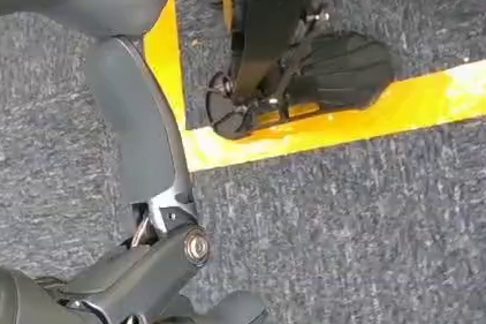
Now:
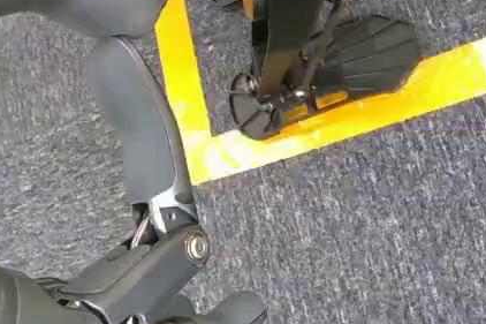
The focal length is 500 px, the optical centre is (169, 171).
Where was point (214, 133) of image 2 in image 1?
[189, 126]
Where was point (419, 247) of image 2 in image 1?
[368, 260]
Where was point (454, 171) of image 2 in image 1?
[408, 192]
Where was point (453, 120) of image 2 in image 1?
[413, 143]
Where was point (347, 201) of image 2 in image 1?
[306, 208]
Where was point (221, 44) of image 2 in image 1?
[205, 40]
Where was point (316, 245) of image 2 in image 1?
[272, 247]
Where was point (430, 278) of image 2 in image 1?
[373, 290]
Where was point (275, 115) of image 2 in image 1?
[248, 118]
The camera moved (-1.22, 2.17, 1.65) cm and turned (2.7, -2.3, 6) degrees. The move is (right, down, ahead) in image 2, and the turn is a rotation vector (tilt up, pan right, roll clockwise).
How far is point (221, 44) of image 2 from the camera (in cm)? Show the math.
In image 1: (205, 40)
Lens distortion: small
Corrected for the turn = (205, 40) rotated by (-2.7, 2.3, -6) degrees = (212, 60)
Parallax in y = 60 - 44 = 16 px
Pixels from centre = 60 - 171 = -111 px
Depth = (focal length * move down - pixels from centre * move ahead) / parallax = (500 * 2.17 - (-111) * 1.65) / 16 = (1085 - (-183.15)) / 16 = 1268.15 / 16 = 79.3 cm
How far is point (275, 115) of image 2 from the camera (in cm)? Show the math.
In image 1: (248, 118)
Lens distortion: small
Corrected for the turn = (248, 118) rotated by (-2.7, 2.3, -6) degrees = (264, 132)
Parallax in y = 132 - 115 = 17 px
Pixels from centre = 132 - 171 = -39 px
Depth = (focal length * move down - pixels from centre * move ahead) / parallax = (500 * 2.17 - (-39) * 1.65) / 17 = (1085 - (-64.35)) / 17 = 1149.35 / 17 = 67.6 cm
